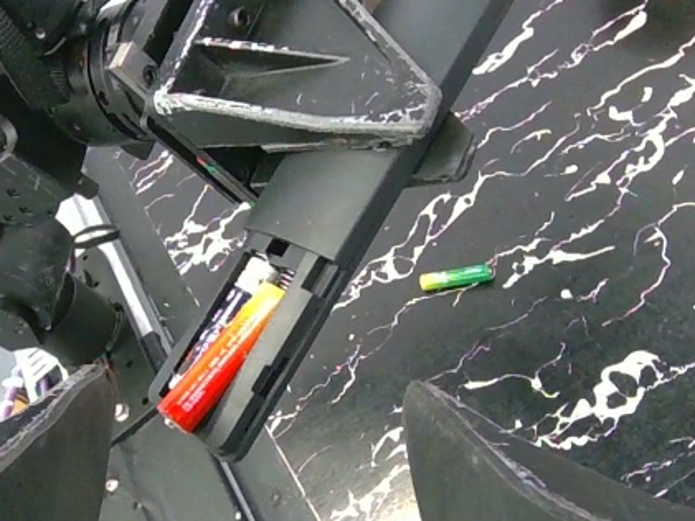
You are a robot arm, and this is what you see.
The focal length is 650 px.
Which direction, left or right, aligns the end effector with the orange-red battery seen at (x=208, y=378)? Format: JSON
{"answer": "left"}

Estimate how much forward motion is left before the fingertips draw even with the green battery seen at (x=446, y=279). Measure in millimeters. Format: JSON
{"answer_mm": 200}

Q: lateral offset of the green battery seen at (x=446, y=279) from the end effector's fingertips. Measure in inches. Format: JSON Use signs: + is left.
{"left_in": -4.7}

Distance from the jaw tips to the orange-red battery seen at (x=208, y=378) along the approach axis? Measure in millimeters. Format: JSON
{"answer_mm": 10}

